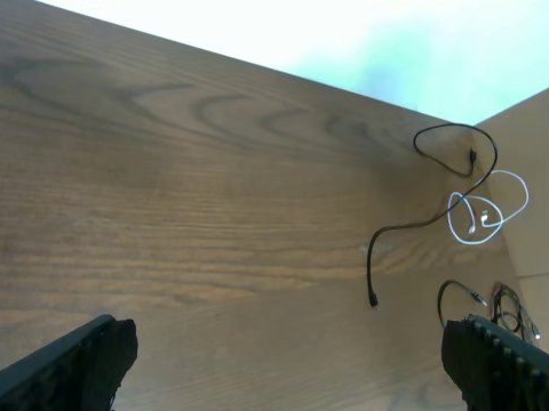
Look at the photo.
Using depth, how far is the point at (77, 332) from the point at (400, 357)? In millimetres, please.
587 millimetres.

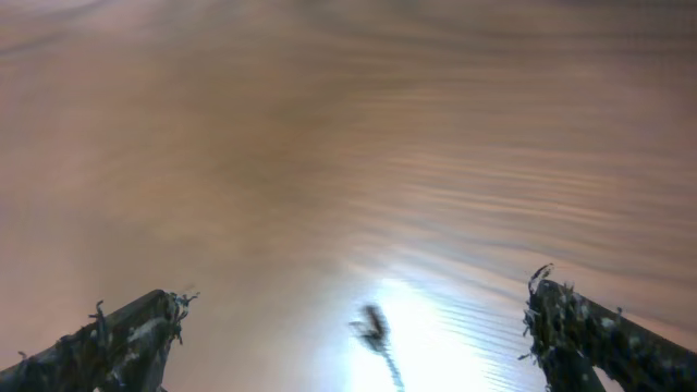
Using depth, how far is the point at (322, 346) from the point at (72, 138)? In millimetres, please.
434 millimetres.

